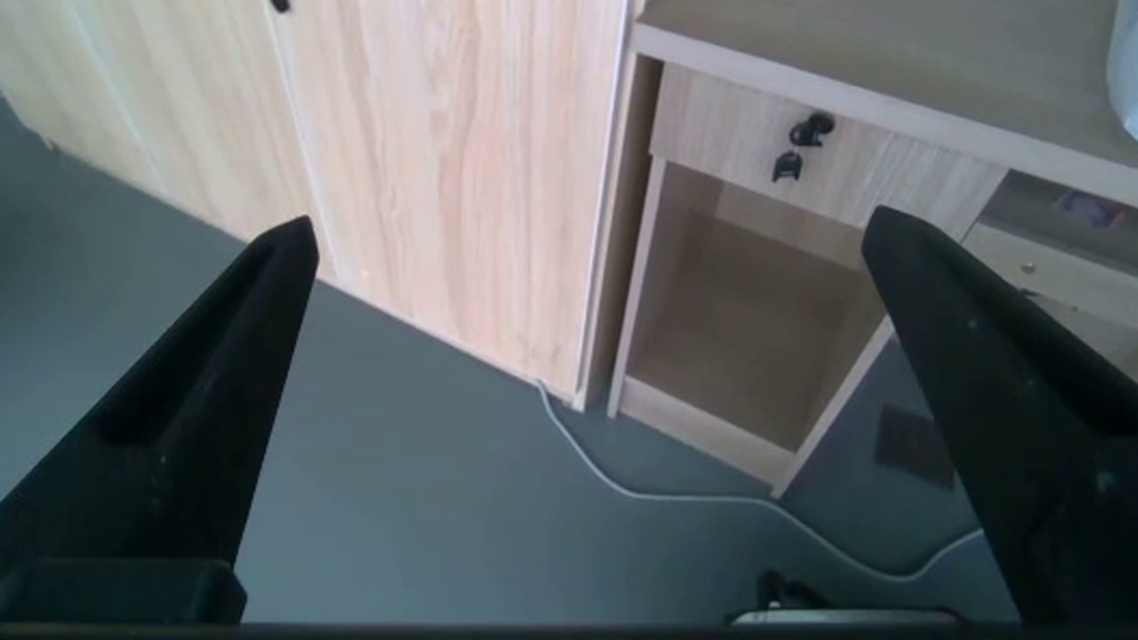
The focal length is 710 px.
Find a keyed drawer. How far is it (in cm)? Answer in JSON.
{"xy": [724, 123], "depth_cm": 63.8}
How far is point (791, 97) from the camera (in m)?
0.575
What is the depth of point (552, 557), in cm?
99.9
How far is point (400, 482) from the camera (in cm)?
107.3
